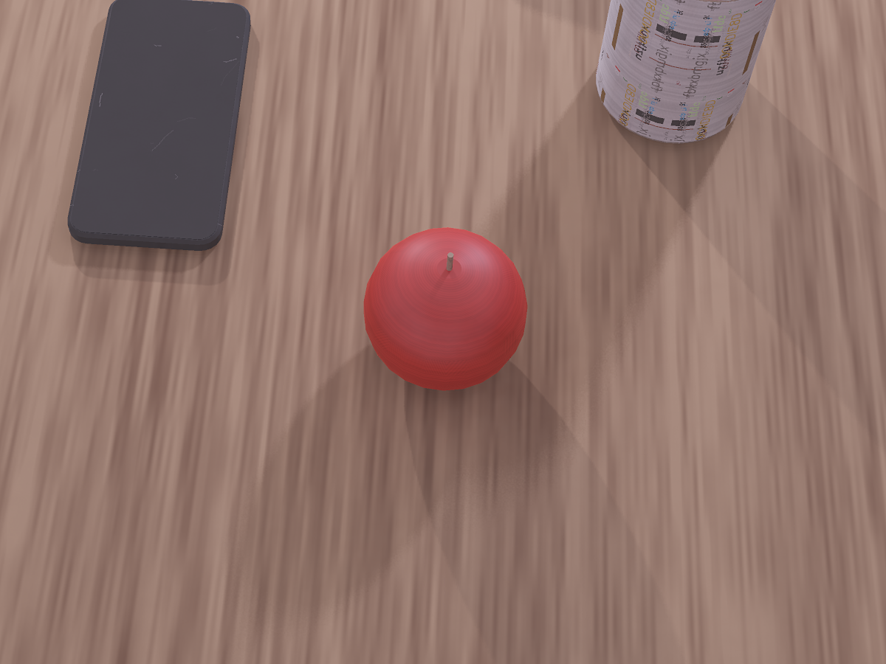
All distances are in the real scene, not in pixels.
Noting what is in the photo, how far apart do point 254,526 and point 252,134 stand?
0.677 ft

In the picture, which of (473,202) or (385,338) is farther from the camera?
(473,202)

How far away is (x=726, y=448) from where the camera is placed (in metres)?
0.717

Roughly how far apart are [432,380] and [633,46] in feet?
0.620

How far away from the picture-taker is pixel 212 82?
2.613 feet

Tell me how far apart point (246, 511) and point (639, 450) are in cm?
17.2

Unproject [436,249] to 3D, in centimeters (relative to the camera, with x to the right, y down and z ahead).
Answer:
(-0.3, -3.5, 68.6)

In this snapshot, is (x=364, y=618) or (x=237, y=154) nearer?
(x=364, y=618)

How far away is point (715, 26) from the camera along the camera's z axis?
2.373 feet

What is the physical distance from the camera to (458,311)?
675 mm

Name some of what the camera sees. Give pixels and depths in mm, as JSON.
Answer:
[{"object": "phone", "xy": [162, 125], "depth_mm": 782}]

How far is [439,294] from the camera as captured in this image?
0.675 meters

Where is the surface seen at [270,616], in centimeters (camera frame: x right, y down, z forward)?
(-7.0, 11.6, 66.8)

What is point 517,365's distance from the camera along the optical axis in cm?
73.3

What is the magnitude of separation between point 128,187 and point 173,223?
3.0 cm

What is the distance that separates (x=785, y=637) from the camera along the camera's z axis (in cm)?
67.4

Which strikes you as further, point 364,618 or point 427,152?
point 427,152

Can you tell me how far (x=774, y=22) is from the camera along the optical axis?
0.845 meters
